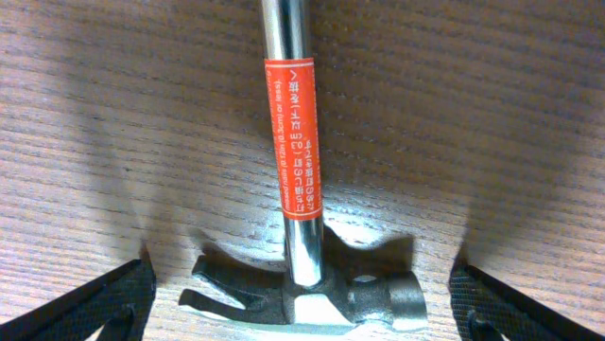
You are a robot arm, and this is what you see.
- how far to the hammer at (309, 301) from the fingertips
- 1.5 cm in a straight line.
